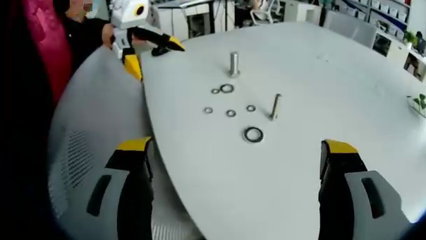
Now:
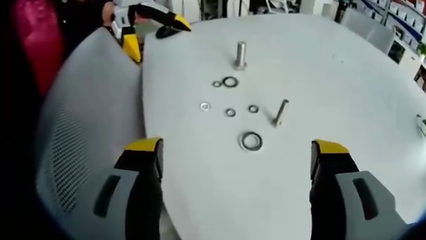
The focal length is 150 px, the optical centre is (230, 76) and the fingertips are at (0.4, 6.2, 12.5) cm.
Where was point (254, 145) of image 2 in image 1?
[256, 138]
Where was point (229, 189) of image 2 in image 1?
[239, 178]
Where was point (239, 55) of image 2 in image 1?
[232, 64]
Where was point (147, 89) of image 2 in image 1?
[150, 101]
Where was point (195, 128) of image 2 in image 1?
[201, 129]
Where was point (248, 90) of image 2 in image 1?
[244, 93]
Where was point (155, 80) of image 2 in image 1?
[157, 93]
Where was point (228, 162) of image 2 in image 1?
[234, 155]
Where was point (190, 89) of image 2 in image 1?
[192, 97]
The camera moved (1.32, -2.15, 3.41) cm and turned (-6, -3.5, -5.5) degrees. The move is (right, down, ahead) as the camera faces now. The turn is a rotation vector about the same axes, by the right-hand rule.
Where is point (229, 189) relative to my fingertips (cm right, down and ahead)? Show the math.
In image 1: (239, 178)
Lens distortion: too large to triangulate
Depth ~ 15.5 cm
Right of the camera ~ -0.2 cm
Down from the camera ~ 14.7 cm
From the fingertips = (right, down, depth) - fingertips = (-0.2, 14.7, 15.5) - (0.4, 6.2, 12.5) = (-0.6, 8.5, 3.0) cm
Between the fingers? no
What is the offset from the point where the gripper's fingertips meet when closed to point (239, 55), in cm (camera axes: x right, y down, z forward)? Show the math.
In image 1: (232, 64)
Lens distortion: small
Corrected for the turn = (232, 64) rotated by (6, 3.5, 5.5) degrees = (243, 49)
Shift in y = 49 - 55 = -6 px, too small to triangulate
Depth ~ 33.0 cm
Right of the camera = (x - centre x) * depth / focal length = (239 - 230) * 33.0 / 150 = 2.0 cm
Down from the camera = (y - centre y) * depth / focal length = (55 - 76) * 33.0 / 150 = -4.6 cm
From the fingertips = (right, down, depth) - fingertips = (2.0, -4.6, 33.0) - (0.4, 6.2, 12.5) = (1.6, -10.8, 20.5) cm
Between the fingers? no
